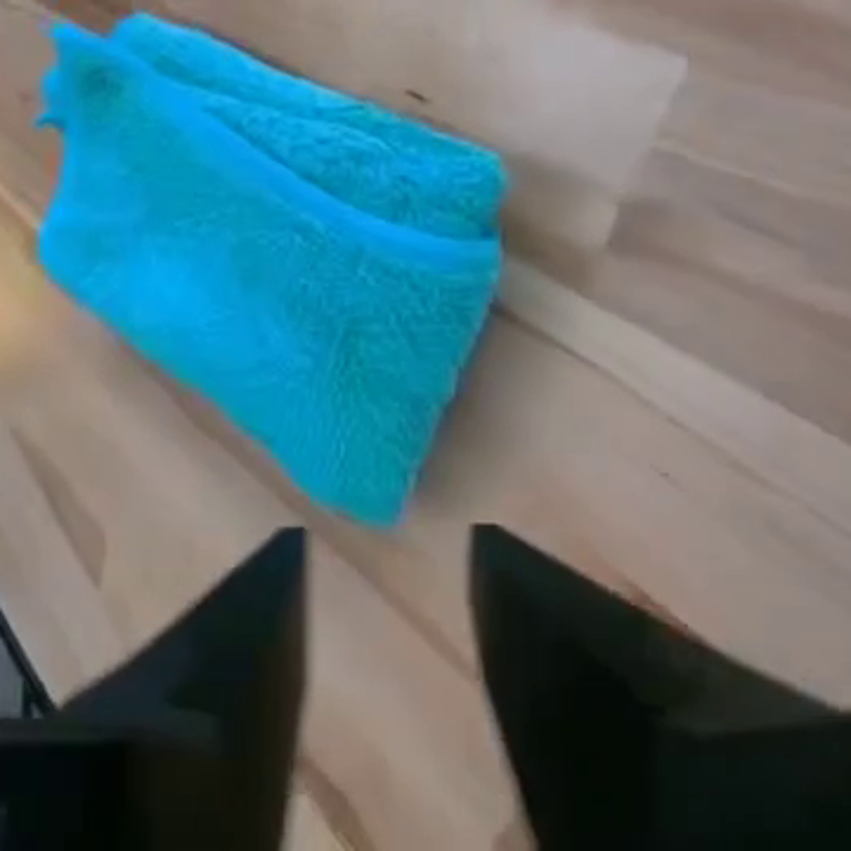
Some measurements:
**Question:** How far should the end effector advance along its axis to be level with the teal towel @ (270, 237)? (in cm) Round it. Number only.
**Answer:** 9

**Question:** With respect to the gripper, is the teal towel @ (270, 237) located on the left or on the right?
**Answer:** left

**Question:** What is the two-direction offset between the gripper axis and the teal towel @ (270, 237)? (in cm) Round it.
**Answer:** left by 2, up by 4

